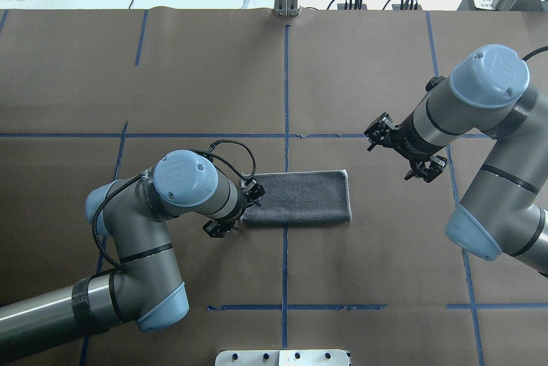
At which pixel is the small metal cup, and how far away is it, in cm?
(502, 1), 107.7 cm
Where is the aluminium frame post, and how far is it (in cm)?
(285, 4), 99.2 cm
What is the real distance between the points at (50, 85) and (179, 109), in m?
0.345
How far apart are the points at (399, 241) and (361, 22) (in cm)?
62.5
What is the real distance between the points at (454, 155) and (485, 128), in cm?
44.6
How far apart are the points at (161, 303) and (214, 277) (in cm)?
27.6
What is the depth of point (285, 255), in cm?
79.5
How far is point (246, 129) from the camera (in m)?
0.902
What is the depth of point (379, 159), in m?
0.878
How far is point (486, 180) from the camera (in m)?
0.466
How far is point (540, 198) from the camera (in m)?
0.845
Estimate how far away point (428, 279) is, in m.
0.783
